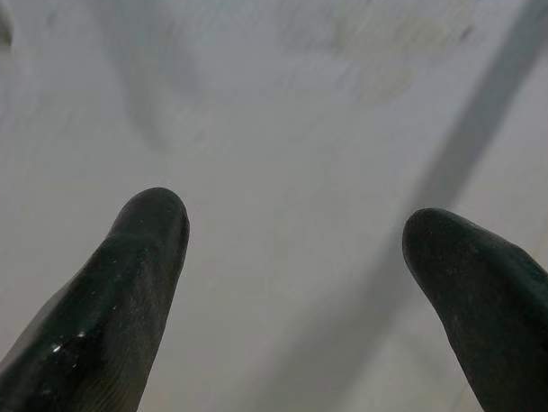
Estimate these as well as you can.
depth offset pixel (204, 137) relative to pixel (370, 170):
-0.053 m
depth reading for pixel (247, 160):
0.211 m
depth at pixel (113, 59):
0.161 m
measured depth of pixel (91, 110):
0.169 m
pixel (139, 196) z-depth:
0.095 m
